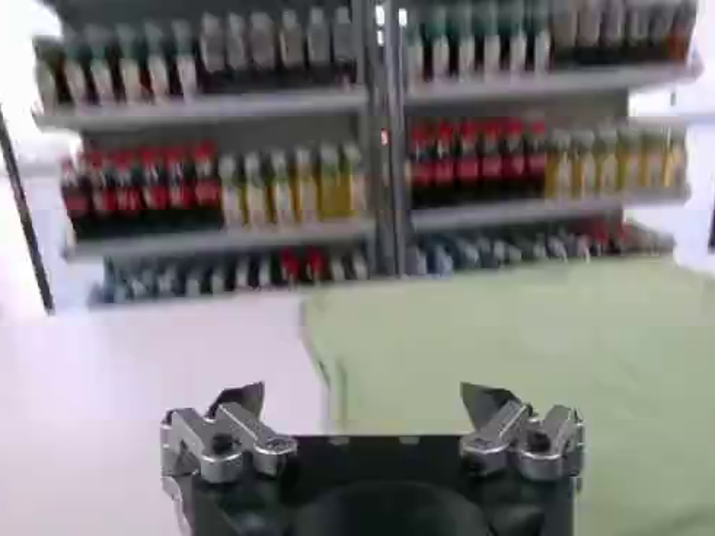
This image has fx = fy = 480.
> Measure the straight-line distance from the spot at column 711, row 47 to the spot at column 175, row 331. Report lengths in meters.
About 2.42 metres.
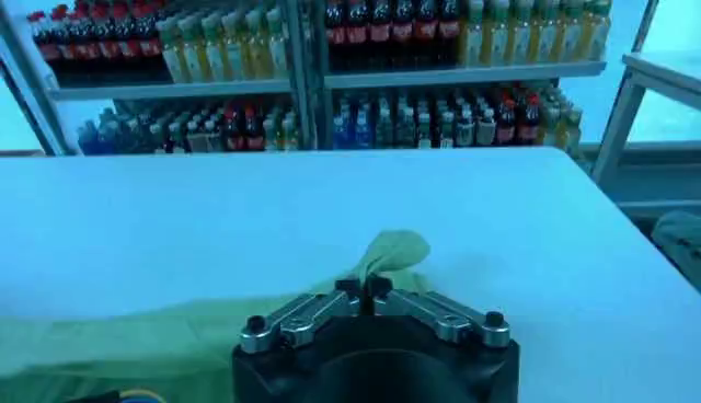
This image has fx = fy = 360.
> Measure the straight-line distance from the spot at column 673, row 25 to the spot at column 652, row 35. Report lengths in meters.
About 0.09 metres.
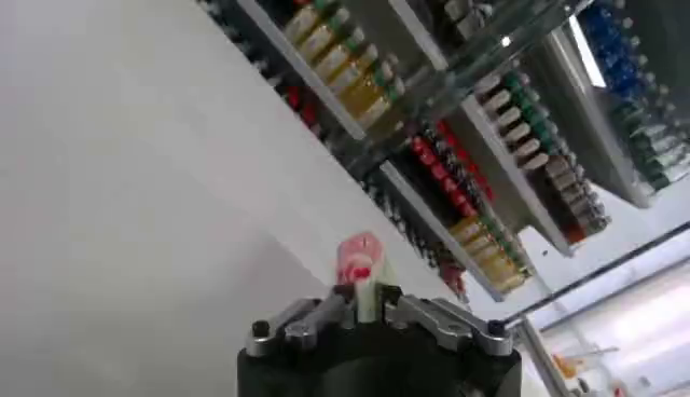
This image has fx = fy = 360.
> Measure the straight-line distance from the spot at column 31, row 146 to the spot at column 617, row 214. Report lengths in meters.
About 2.63 metres.
